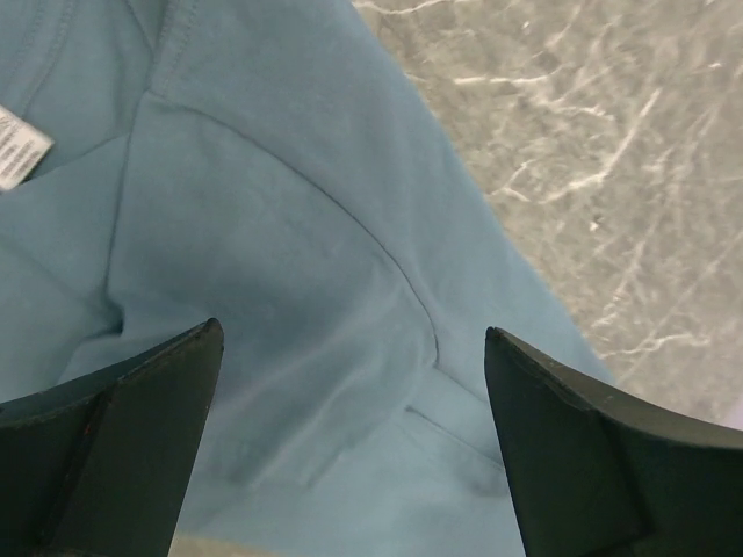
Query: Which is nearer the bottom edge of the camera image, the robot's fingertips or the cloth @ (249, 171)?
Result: the robot's fingertips
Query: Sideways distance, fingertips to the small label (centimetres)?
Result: left by 12.7
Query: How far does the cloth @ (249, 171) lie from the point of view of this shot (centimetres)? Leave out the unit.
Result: 22.1
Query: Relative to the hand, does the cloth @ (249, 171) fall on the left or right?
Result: left
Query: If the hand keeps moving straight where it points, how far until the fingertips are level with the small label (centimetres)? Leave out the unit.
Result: 6.6
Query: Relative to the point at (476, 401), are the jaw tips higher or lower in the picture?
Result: higher
